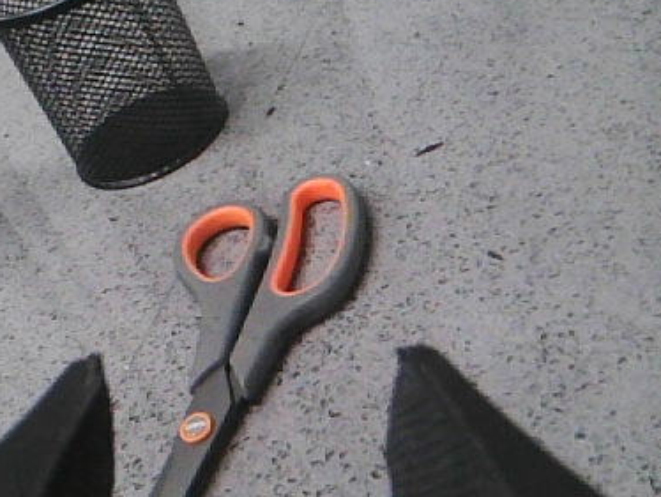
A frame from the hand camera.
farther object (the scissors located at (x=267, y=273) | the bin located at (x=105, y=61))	the bin
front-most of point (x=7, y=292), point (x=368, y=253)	point (x=368, y=253)
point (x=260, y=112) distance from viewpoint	422 mm
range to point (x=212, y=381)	286 mm
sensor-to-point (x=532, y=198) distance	316 mm
